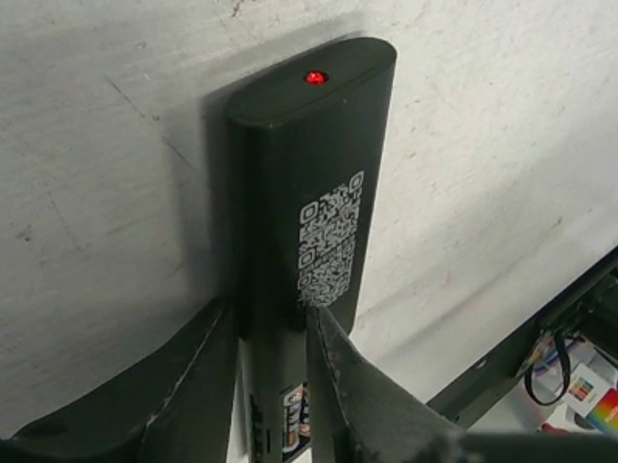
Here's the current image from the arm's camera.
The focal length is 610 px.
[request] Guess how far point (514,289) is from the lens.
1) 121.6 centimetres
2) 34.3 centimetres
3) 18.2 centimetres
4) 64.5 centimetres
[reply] 2
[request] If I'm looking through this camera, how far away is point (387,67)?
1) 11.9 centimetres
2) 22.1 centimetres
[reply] 1
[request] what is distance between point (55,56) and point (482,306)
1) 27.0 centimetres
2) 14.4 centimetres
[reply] 1
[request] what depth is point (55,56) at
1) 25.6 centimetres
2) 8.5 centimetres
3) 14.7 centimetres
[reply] 2
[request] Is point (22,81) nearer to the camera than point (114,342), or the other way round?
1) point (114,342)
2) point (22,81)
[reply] 2
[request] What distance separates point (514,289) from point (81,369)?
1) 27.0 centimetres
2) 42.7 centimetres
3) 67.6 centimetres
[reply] 1
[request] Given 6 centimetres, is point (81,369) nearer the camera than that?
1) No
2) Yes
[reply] 1
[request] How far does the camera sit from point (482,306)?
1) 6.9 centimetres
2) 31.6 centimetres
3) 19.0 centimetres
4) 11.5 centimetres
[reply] 2
